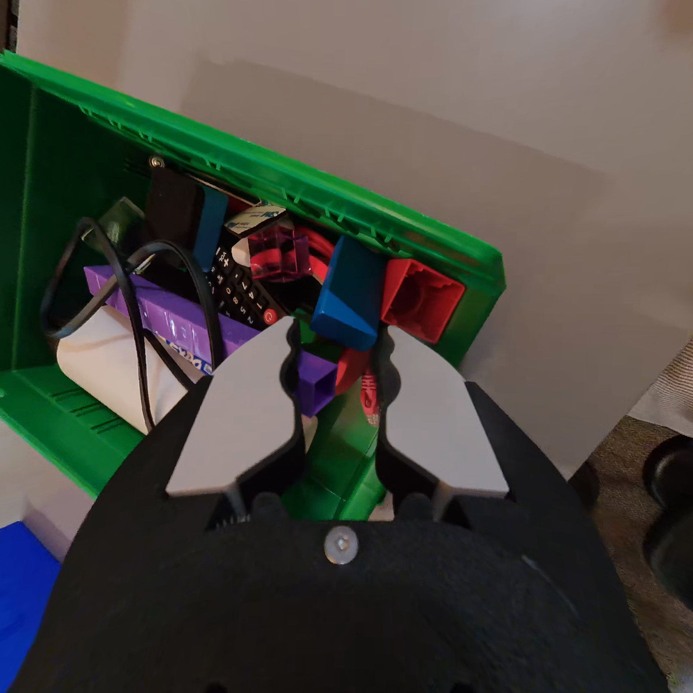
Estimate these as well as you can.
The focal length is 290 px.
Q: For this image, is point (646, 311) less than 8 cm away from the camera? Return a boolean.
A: false
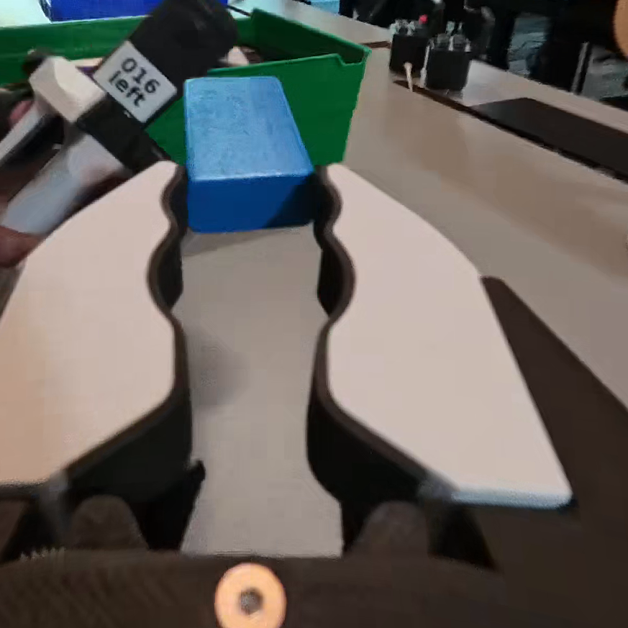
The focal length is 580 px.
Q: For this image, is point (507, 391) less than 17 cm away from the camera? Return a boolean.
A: true
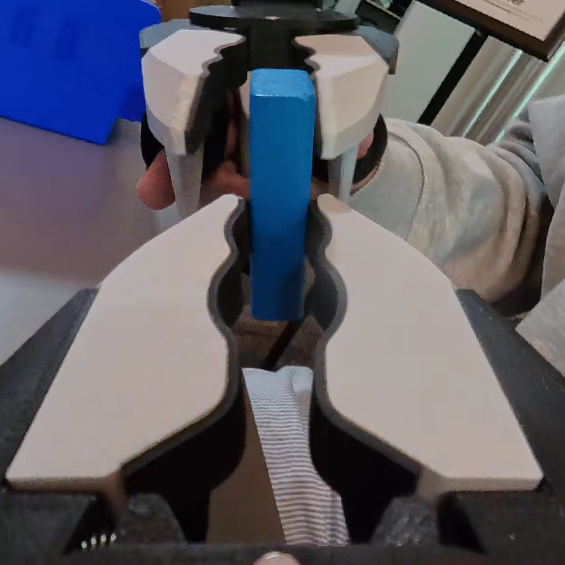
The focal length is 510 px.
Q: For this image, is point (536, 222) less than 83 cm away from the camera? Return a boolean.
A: true
